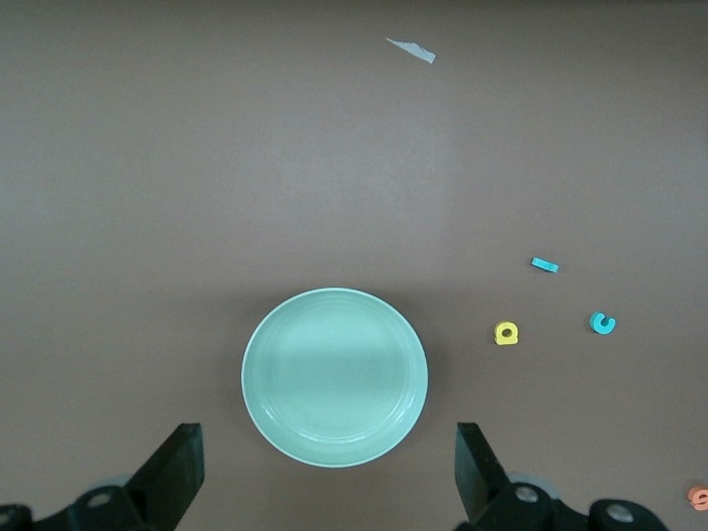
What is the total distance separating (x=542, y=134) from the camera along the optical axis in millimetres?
458

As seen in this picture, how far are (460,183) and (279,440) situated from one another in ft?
1.116

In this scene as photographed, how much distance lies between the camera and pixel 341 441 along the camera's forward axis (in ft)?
1.567

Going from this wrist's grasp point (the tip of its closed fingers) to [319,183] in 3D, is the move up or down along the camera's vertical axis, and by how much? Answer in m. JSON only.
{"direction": "up", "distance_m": 0.156}

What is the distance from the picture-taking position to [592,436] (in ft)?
1.622

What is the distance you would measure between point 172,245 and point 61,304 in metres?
0.141

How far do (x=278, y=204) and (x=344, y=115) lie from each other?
0.384ft

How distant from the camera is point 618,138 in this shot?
46.0cm

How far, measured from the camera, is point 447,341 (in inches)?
18.87

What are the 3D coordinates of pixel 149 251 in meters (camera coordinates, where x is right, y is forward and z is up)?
(-0.225, 0.463, 0.020)

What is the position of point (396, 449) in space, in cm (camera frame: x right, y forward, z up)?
(4.5, 49.2, -20.6)

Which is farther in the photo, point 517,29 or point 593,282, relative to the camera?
point 593,282

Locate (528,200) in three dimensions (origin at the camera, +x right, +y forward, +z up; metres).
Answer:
(0.186, 0.465, 0.076)

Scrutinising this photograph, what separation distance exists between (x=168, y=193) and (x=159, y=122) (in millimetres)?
74

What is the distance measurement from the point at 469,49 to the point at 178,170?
333 mm

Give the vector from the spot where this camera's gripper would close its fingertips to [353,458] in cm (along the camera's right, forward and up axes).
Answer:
(0.6, 30.2, -14.3)

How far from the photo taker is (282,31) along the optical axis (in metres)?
0.442

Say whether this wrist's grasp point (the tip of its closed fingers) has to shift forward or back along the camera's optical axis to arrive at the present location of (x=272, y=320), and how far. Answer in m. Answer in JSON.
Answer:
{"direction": "forward", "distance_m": 0.288}

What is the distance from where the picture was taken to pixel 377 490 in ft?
1.629

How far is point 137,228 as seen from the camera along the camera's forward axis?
460 millimetres

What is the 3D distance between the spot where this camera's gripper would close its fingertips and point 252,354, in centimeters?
30.9

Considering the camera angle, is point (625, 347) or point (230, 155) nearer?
point (230, 155)

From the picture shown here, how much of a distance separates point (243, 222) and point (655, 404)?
0.511 metres

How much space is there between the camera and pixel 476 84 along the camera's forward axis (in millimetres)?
451
